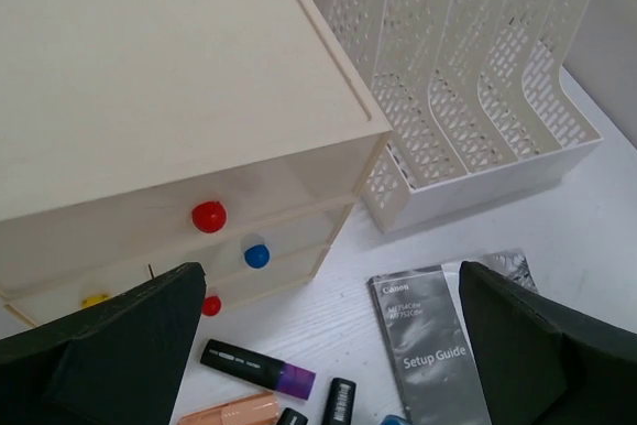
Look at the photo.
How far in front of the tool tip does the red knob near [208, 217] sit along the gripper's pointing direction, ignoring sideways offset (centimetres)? 7.3 cm
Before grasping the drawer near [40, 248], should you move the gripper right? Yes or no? no
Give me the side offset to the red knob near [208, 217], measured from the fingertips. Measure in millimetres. left 70 mm
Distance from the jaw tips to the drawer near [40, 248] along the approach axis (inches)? 1.5 in
